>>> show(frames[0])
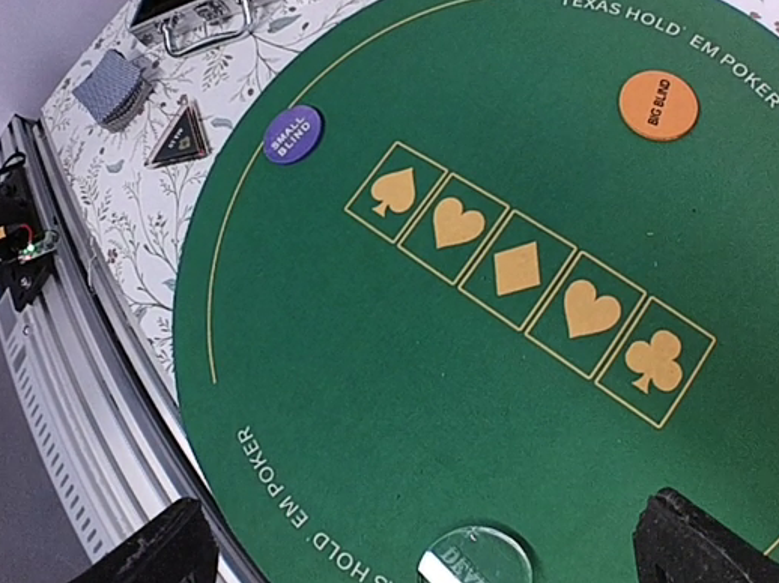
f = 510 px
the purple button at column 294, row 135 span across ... 4.8cm
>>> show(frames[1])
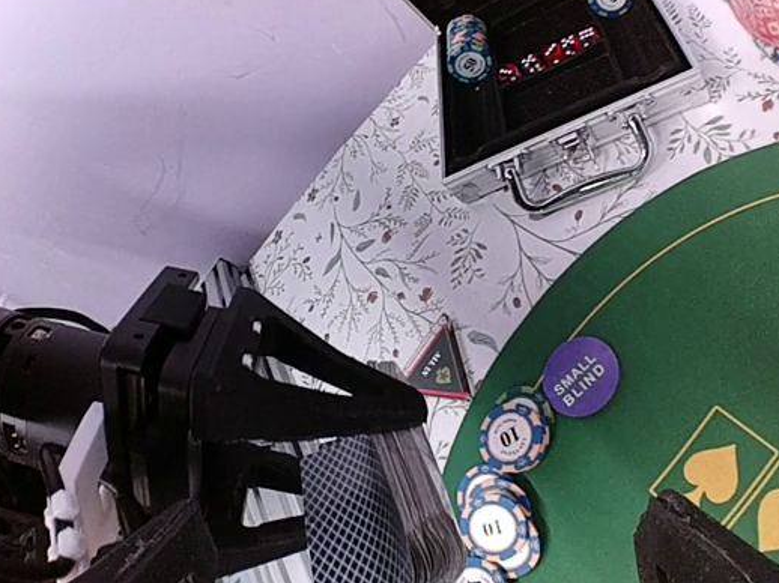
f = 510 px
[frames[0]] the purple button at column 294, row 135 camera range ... 34.4cm
